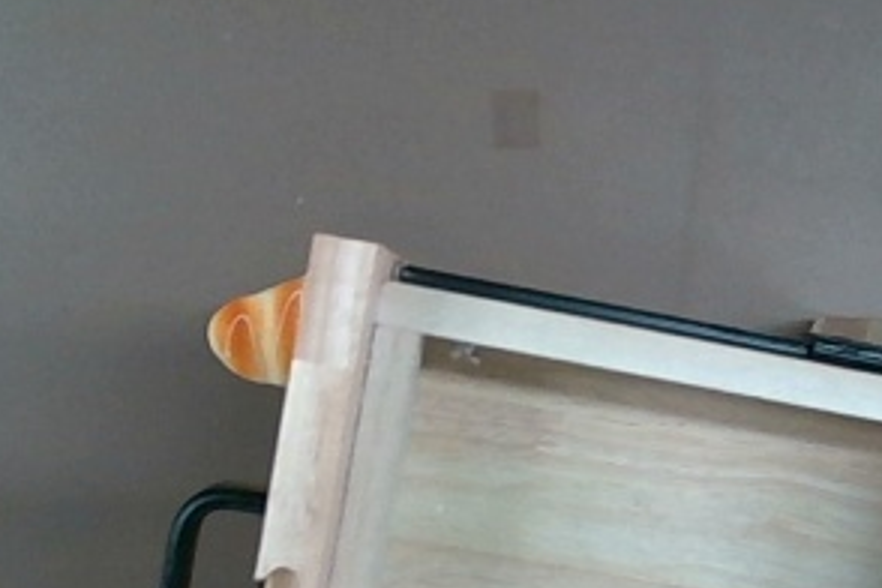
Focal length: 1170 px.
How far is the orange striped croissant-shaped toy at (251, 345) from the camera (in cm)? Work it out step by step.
Real size ≈ 4.4 cm
Edge pixels: (248, 379), (256, 292)
Size in pixels = sqrt((256 - 248)^2 + (379 - 292)^2) = 87 px
Depth = focal length * real size / size in pixels = 1170 * 4.4 / 87 = 59.2 cm
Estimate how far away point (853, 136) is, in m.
0.602
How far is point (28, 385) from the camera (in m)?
0.612
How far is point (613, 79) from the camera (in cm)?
59.7
